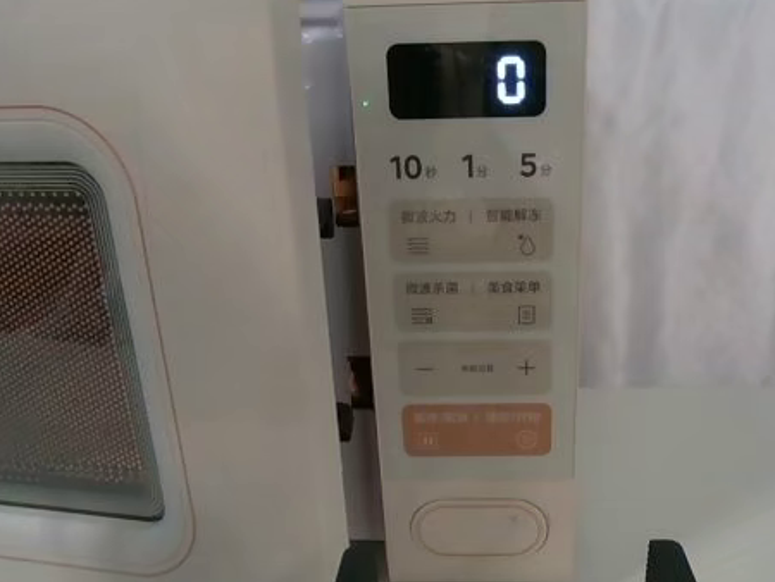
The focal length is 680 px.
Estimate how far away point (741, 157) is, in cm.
56.2
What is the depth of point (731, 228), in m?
0.58
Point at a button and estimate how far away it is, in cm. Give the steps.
Location: (464, 527)
Edges: (412, 527), (546, 527)
Size in pixels = 546 - 412 = 134 px
Actual size ≈ 5.6 cm
Depth = focal length × actual size / size in pixels = 680 × 5.6 / 134 = 28.4 cm
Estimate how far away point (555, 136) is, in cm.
22.9
